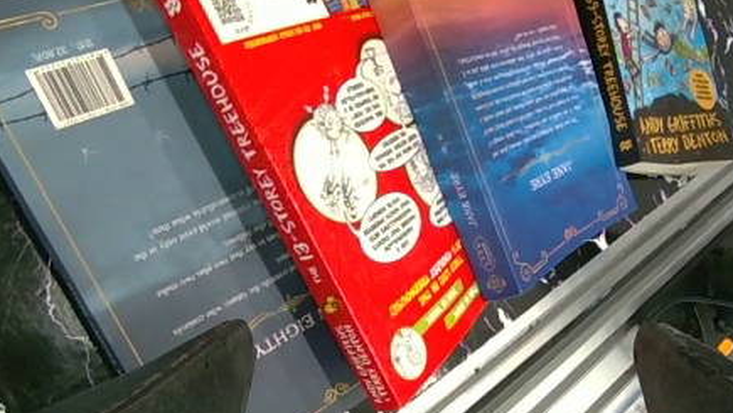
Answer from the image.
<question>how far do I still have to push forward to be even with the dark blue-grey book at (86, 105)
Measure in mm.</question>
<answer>123 mm</answer>
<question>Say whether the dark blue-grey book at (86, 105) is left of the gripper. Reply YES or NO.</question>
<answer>YES</answer>
